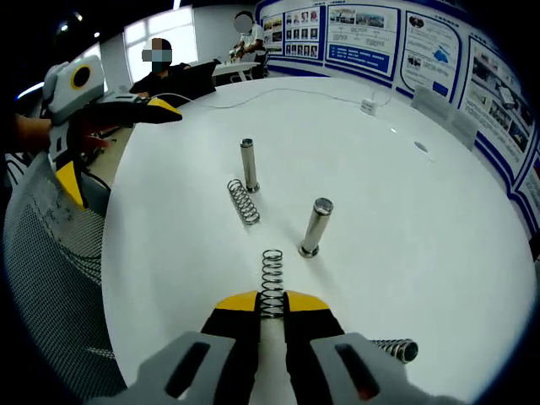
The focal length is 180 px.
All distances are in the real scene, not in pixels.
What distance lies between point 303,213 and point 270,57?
14.563ft

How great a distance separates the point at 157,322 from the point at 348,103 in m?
0.604

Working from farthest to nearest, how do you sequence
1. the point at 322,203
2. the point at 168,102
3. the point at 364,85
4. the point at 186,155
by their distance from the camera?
the point at 364,85 → the point at 168,102 → the point at 186,155 → the point at 322,203

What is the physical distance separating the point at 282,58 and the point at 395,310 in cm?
410.3

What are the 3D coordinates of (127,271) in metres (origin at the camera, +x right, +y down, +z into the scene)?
(-0.143, 0.061, 0.124)

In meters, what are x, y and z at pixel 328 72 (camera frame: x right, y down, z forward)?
(0.858, -2.103, 2.054)

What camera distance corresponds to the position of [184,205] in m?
0.177

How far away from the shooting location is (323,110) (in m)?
0.355

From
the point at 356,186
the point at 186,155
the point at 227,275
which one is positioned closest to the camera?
the point at 227,275

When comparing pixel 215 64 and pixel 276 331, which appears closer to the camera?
pixel 276 331

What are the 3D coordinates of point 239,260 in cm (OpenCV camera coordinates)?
(-2.8, 4.2, 13.9)

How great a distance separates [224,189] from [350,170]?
0.521 feet

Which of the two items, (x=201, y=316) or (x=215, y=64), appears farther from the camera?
(x=215, y=64)

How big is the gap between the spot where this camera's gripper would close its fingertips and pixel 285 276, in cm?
1.2

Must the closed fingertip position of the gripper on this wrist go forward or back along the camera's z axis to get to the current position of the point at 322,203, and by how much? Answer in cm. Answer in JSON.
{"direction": "back", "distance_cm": 2.5}

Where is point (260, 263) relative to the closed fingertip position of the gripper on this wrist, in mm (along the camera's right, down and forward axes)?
(-14, -18, 12)

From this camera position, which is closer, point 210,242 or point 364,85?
point 210,242

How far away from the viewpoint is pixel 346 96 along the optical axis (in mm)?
476

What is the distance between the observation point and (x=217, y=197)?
18.3cm

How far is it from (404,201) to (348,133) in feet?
0.545

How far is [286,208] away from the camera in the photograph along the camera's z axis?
0.173 m

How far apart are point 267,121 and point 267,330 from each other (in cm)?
31.8

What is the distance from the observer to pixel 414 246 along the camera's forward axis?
0.140 meters

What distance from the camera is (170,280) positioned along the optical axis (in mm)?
124

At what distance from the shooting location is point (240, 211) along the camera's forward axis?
165 mm

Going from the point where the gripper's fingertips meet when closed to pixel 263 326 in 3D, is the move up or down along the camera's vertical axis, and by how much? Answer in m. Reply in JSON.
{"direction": "down", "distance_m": 0.021}

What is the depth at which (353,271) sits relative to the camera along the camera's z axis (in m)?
0.131
